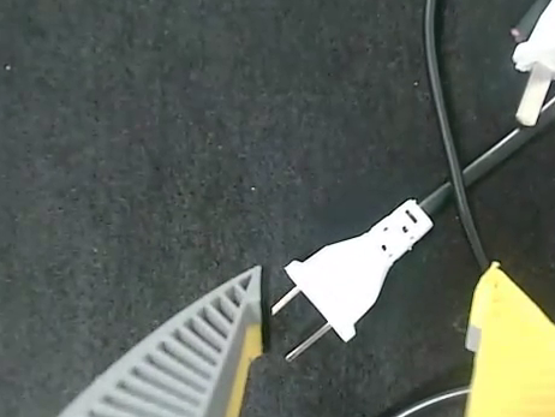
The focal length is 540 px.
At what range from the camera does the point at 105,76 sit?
0.493ft

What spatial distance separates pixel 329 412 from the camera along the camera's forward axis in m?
0.15

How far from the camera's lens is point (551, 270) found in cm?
14.5

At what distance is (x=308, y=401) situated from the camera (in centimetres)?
15.4

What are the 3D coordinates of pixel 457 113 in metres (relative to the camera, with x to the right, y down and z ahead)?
(0.048, -0.025, 0.144)

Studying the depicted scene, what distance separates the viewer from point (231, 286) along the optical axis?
117mm

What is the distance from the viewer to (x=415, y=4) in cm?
14.3

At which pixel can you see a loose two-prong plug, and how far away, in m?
[346,279], 0.138 m

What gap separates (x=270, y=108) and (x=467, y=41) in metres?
0.06

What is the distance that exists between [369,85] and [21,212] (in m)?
0.10

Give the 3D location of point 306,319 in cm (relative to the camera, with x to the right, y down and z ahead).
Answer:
(0.8, 3.1, 15.2)

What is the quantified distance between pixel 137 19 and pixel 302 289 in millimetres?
84

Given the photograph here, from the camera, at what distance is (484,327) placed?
105 millimetres

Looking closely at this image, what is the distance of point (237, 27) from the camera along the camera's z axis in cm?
14.7

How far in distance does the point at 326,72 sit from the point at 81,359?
0.345 ft
